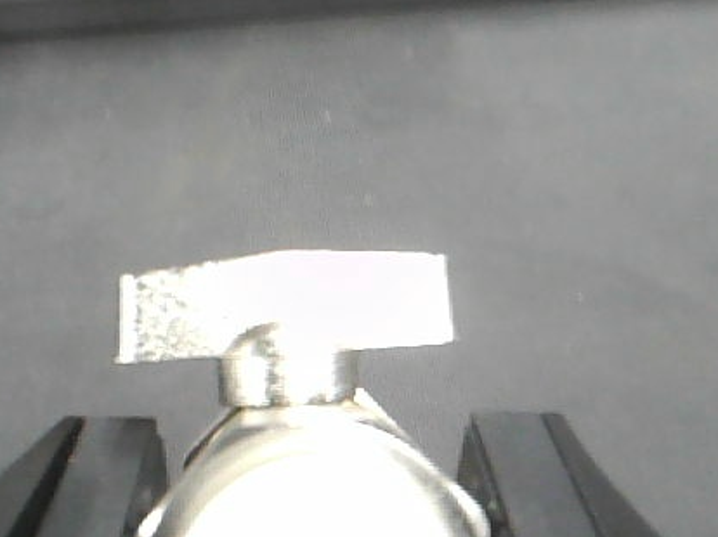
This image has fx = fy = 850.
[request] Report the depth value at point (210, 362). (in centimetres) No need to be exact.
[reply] 56
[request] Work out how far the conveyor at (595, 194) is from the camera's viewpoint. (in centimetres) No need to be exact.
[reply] 68
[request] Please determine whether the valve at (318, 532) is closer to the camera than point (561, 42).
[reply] yes
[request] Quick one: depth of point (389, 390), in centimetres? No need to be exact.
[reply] 55
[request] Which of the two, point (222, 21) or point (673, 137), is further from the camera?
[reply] point (222, 21)
